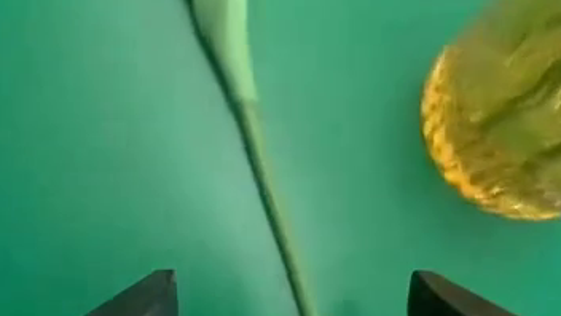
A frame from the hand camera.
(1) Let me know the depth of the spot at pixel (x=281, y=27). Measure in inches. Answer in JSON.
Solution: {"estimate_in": 6.3}
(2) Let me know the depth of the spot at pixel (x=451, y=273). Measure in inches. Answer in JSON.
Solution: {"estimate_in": 5.8}
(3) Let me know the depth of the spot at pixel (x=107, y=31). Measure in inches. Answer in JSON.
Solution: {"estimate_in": 6.0}
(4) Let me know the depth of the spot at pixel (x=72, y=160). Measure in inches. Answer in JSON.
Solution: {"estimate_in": 5.5}
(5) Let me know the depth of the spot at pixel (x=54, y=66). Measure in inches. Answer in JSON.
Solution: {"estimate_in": 5.8}
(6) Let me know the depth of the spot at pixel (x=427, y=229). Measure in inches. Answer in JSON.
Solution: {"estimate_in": 5.9}
